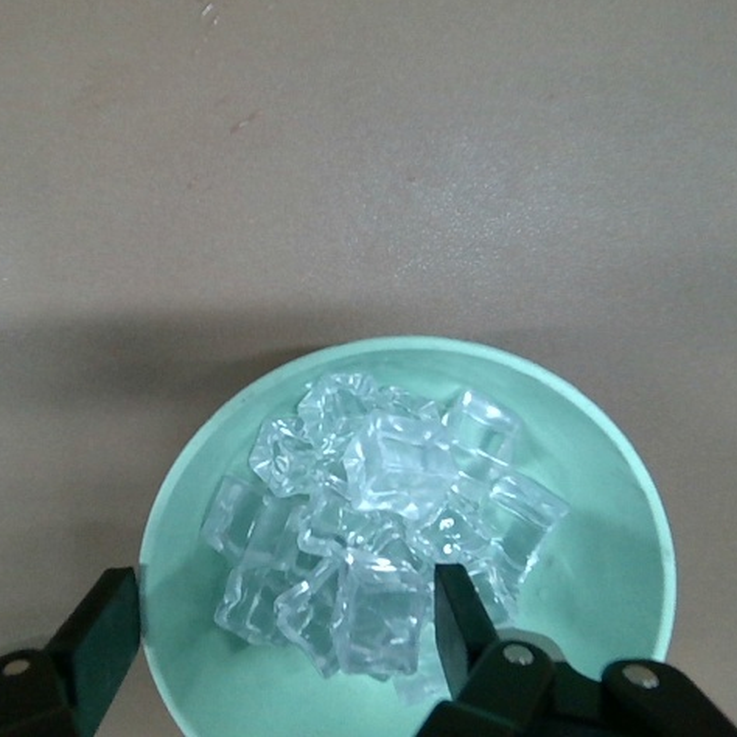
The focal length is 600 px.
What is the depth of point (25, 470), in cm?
20.1
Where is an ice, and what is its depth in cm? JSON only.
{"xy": [397, 461], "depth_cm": 17.5}
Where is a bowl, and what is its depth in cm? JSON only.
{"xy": [597, 593], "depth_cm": 16.9}
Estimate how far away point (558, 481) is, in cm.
17.7
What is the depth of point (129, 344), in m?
0.20
